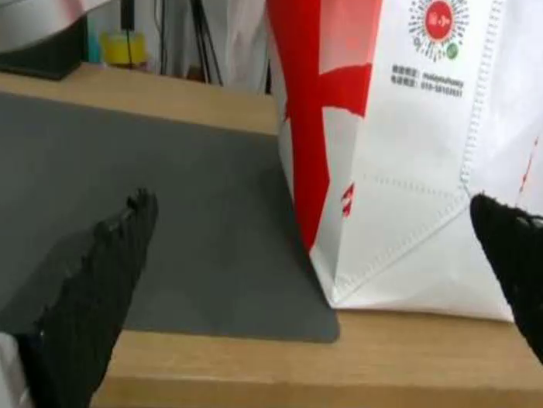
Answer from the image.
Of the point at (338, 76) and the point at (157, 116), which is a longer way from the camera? point at (157, 116)
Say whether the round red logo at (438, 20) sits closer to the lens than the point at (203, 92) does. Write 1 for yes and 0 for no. 1
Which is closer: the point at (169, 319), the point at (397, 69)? point at (397, 69)
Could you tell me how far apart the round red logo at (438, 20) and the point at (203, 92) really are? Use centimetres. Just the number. 57.7
